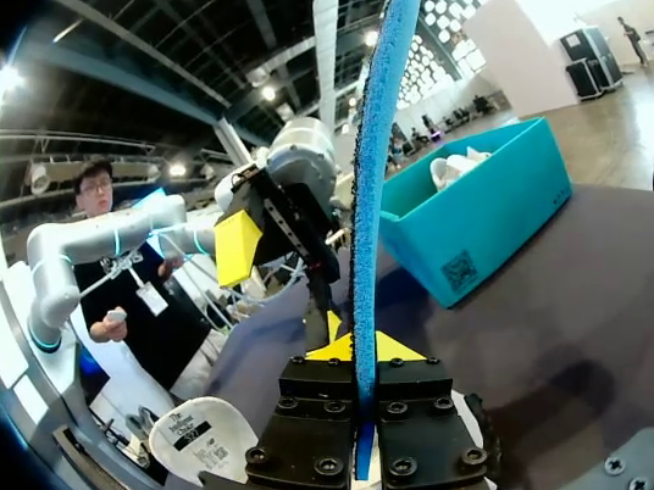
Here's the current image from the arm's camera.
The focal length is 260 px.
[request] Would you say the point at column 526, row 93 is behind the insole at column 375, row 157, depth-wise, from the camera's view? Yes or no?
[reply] Yes
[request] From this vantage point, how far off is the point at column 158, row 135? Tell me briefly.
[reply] It's about 486 cm away.
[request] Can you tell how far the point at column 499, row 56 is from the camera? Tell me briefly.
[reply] Looks like 343 cm.
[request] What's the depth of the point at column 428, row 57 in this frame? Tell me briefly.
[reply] Roughly 542 cm.
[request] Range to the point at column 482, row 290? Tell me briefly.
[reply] It's about 28 cm away.
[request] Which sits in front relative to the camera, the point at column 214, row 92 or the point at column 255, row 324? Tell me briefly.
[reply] Should be the point at column 255, row 324.
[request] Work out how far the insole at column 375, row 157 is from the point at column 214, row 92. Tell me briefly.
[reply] My estimate is 669 cm.
